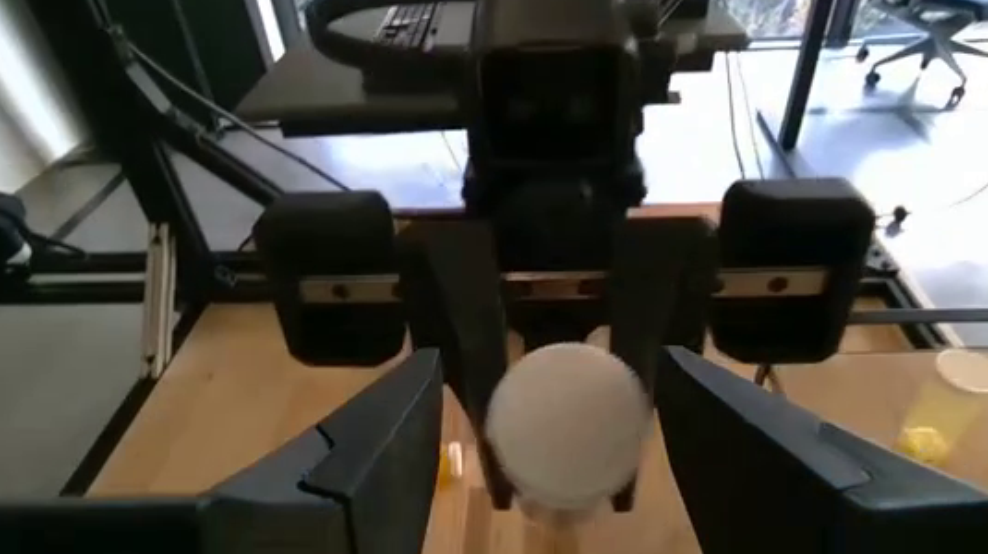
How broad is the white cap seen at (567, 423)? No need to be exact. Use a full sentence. The white cap seen at (567, 423) is approximately 3 centimetres in width.
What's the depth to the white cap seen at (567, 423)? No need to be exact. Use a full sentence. Relative to the camera, the white cap seen at (567, 423) sits at a depth of 10 centimetres.
